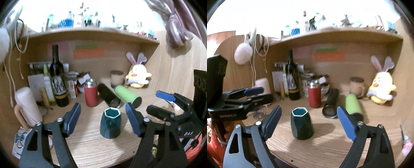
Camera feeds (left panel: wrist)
Operator: What's the red flask at (x=90, y=94)'s width? A rough figure will do.
Robot: Around 0.06m
Operator: depth check: the yellow plush chick at (x=138, y=76) vs the black flask at (x=110, y=97), which is farther
Robot: The yellow plush chick
